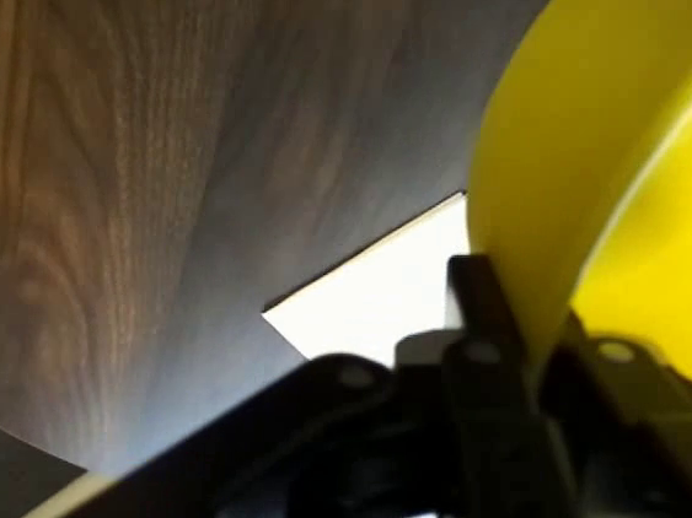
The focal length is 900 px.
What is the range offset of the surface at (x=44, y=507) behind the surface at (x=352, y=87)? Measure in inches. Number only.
36.0
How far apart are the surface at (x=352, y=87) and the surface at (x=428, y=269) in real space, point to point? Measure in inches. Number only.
5.2
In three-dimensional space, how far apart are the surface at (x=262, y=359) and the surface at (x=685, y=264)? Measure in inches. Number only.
11.4
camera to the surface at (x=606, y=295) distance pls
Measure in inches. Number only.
9.1
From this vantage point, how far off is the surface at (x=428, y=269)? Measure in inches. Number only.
18.8
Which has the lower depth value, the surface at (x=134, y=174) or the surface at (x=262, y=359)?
surface at (x=134, y=174)
